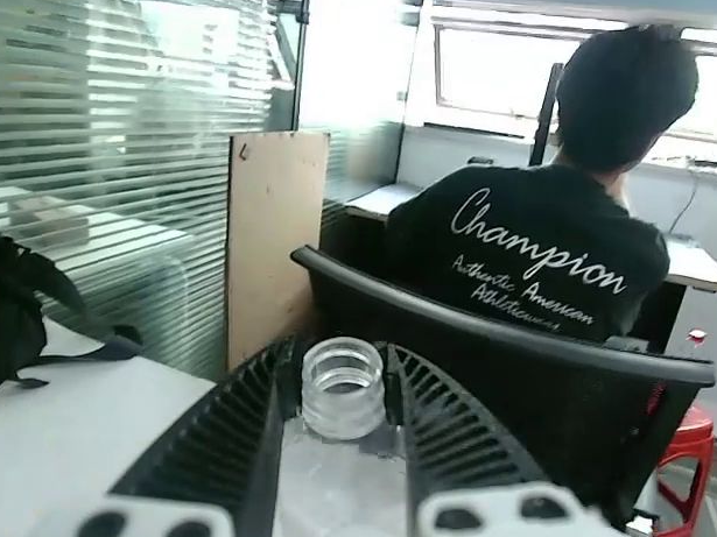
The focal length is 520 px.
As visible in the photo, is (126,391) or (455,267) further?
(455,267)

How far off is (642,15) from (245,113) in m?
1.67

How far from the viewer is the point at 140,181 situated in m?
0.99

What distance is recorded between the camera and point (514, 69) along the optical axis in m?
2.35

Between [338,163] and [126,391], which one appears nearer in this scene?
[126,391]

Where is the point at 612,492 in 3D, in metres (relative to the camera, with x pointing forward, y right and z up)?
(0.650, 0.316, -0.278)

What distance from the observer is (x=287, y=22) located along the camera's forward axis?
1269mm

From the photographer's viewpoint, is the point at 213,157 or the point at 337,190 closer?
the point at 213,157

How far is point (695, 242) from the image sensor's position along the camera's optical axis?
6.451ft

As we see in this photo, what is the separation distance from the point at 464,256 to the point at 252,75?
0.66 m

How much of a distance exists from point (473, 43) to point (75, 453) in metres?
2.32

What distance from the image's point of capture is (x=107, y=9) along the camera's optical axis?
2.736ft

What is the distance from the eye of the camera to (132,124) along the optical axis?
0.94m

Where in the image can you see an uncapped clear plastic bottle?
(344, 390)

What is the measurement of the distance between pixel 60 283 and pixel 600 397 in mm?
673

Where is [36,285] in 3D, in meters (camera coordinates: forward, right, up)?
(0.677, -0.407, -0.022)

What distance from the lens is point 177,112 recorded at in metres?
1.02

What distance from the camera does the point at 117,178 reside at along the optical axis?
93.8 cm
